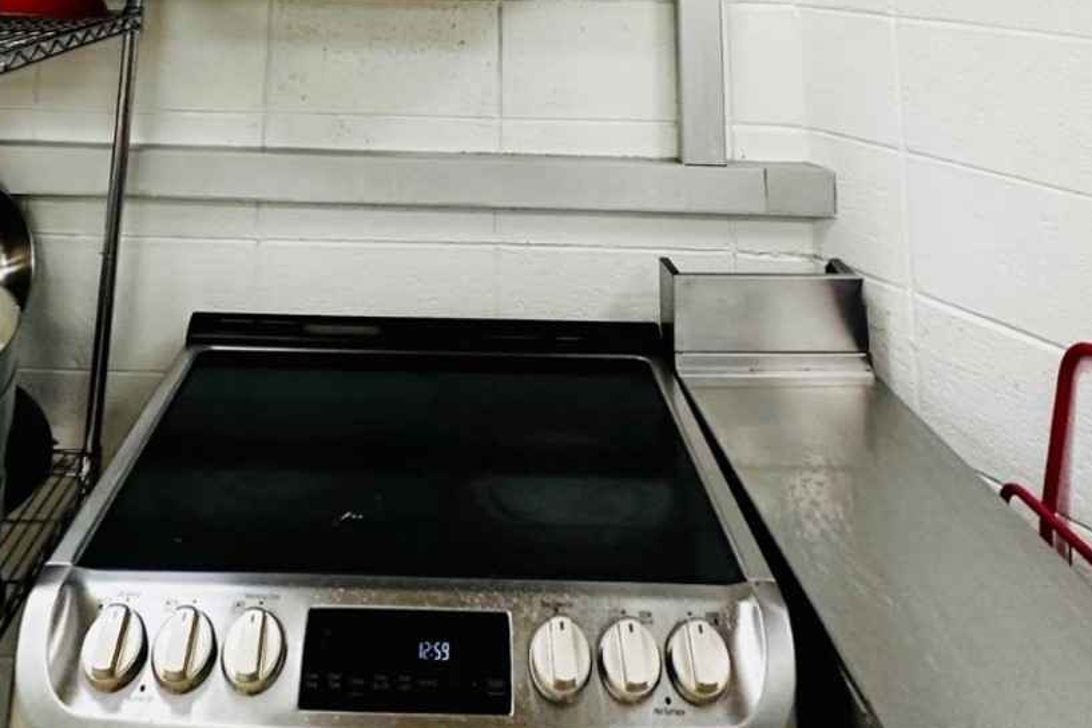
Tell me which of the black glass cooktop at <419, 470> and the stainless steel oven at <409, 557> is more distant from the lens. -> My answer is the black glass cooktop.
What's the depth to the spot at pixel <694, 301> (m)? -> Close to 1.460 m.
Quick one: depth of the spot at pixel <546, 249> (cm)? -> Estimated at 162.0 cm.
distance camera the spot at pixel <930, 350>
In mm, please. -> It's 1365 mm away.
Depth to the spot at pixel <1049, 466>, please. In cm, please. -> Roughly 116.1 cm.
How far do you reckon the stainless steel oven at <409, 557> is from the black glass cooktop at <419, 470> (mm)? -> Best guess: 186 mm.
